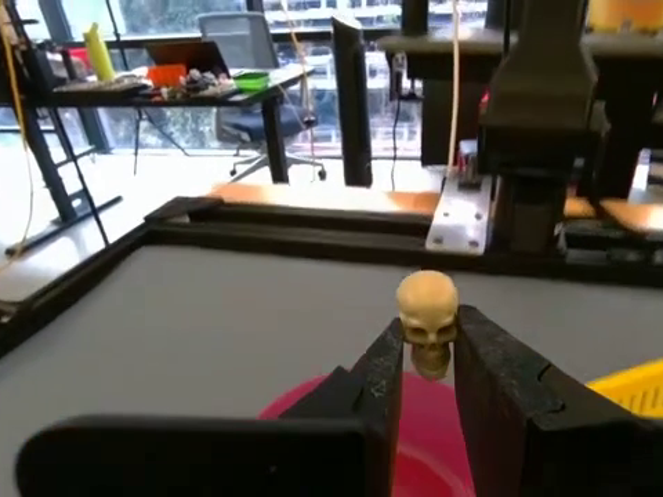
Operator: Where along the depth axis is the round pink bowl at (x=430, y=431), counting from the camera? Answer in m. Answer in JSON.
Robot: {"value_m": 0.2}
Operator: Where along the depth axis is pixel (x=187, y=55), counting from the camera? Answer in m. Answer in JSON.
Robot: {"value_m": 2.0}
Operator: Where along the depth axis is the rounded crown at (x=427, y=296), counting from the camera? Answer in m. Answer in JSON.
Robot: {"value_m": 0.1}
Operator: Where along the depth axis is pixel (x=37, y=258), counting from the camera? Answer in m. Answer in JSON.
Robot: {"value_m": 2.3}
